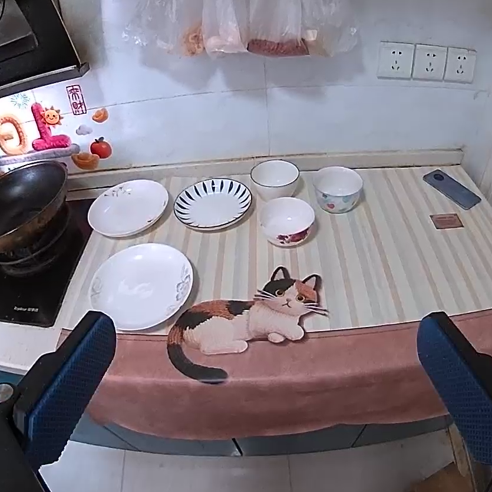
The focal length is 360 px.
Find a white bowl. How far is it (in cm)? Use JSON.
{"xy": [274, 178], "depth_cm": 82.5}
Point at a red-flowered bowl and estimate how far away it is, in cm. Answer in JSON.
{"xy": [287, 220], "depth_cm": 71.2}
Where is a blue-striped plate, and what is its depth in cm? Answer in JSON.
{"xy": [213, 202], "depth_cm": 81.2}
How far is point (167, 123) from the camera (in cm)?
79.9
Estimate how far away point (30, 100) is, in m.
0.719
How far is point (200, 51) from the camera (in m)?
0.629
